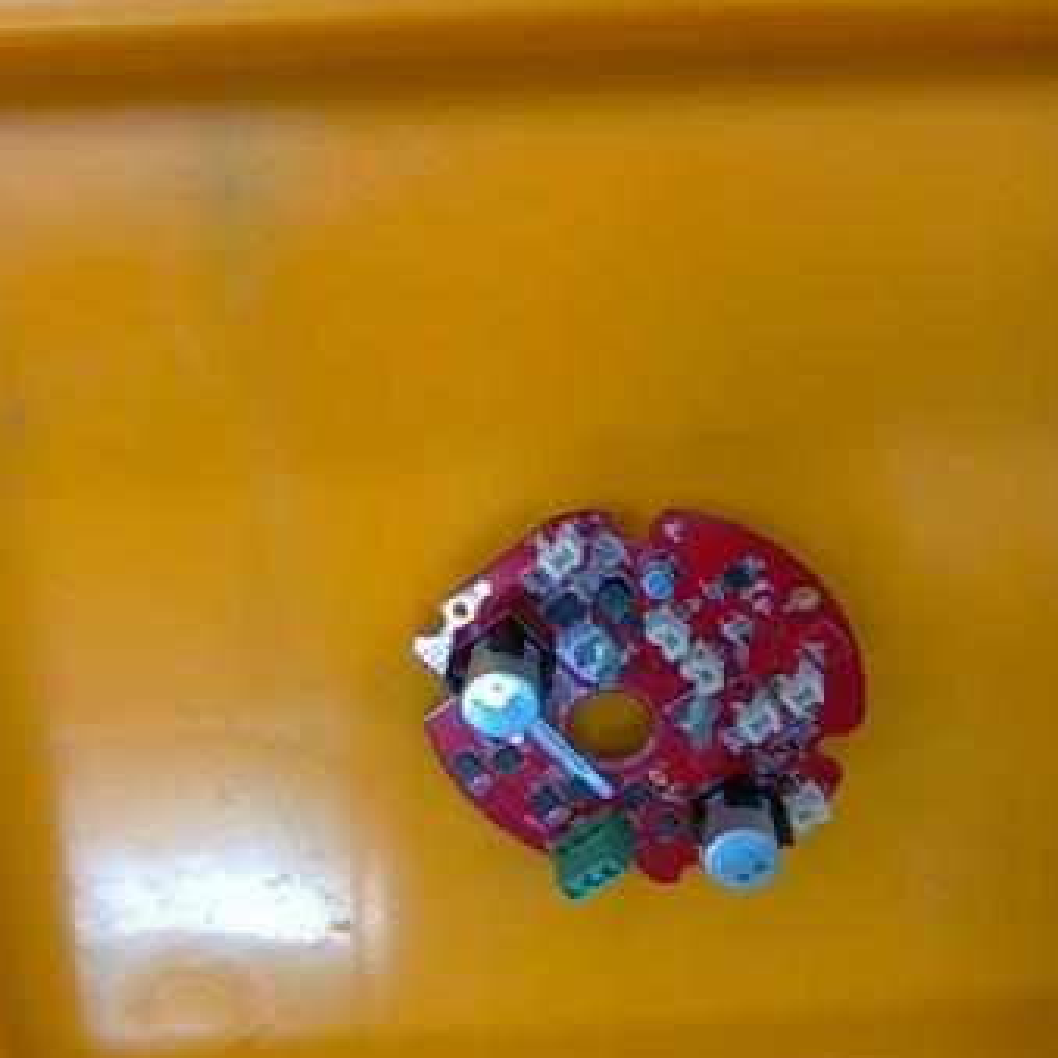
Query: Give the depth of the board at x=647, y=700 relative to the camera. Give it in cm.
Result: Depth: 26 centimeters.
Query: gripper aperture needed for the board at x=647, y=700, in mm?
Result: 87 millimeters wide.
